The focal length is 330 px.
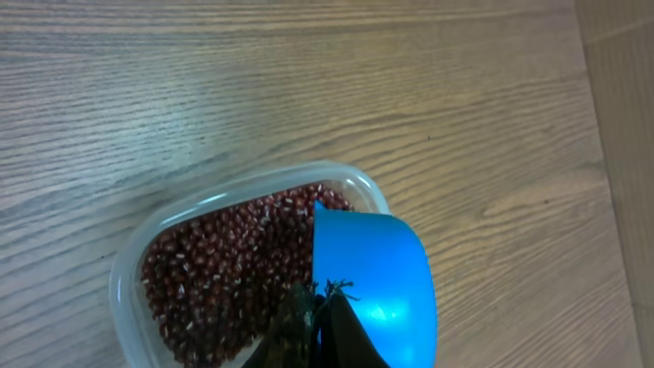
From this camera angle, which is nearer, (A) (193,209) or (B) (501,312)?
(A) (193,209)

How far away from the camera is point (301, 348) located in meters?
0.061

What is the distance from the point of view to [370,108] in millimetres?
299

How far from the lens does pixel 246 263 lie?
0.712 feet

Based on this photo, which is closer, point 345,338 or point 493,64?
point 345,338

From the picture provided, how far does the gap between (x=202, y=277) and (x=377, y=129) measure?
0.191 metres

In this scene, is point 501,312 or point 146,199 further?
point 501,312

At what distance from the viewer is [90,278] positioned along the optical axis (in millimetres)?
206

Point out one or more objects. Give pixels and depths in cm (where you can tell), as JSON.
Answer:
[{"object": "blue scoop", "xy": [374, 276], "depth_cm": 10.8}, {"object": "clear tub", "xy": [128, 280]}]

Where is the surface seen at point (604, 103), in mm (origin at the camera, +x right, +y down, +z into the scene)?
(382, -107, 447)

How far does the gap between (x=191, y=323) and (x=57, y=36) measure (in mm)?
195

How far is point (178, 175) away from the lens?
0.230m

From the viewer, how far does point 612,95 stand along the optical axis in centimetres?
43.7

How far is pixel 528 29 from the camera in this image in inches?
15.82

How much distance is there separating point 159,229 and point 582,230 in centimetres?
50.2

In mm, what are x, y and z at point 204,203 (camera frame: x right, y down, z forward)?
(-62, 11, 171)

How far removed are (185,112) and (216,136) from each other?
0.085ft

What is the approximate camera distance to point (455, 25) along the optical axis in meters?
0.349
